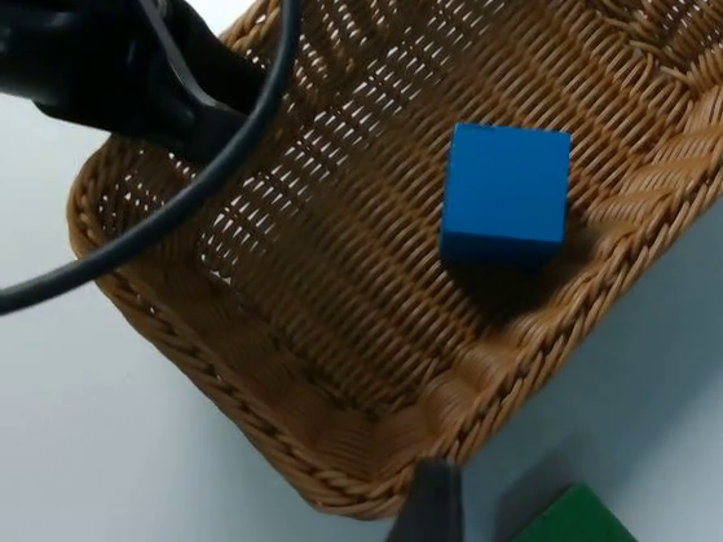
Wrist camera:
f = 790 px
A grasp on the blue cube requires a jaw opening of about 5.1 cm.
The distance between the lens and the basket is 35.7 cm.
